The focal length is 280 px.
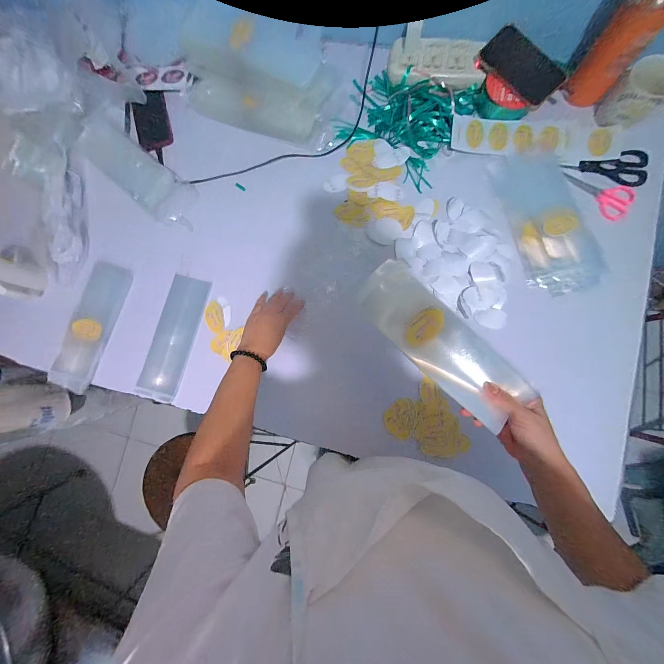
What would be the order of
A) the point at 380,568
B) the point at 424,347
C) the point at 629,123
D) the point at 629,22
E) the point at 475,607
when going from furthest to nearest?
the point at 629,123, the point at 629,22, the point at 424,347, the point at 380,568, the point at 475,607

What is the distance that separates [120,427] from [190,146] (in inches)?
53.95

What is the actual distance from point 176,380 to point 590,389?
2.879ft

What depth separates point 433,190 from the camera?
0.610 m

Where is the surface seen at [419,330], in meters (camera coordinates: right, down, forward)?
(0.128, -0.002, 0.413)

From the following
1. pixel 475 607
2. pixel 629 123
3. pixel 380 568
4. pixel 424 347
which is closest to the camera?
pixel 475 607

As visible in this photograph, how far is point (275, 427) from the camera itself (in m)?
0.579

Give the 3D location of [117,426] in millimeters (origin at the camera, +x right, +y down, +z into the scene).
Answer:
(-1056, 464, 1395)

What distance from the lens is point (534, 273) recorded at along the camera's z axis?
57.1cm

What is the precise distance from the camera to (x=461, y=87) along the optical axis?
0.620 meters

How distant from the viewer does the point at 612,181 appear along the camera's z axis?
569mm

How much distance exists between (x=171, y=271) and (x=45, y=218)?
319mm

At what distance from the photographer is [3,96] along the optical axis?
24.09 inches

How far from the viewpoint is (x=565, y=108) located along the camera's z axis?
59.3 cm

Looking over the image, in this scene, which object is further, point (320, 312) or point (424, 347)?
point (320, 312)

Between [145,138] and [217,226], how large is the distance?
0.965ft

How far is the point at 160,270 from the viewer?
642 mm

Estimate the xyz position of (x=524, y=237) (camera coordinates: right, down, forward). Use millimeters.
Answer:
(393, -193, 578)

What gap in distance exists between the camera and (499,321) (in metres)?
0.581

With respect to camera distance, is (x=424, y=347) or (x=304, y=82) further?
(x=304, y=82)

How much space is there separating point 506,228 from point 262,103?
0.605 m

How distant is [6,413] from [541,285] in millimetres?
1362

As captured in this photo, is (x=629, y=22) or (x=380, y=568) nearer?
(x=380, y=568)
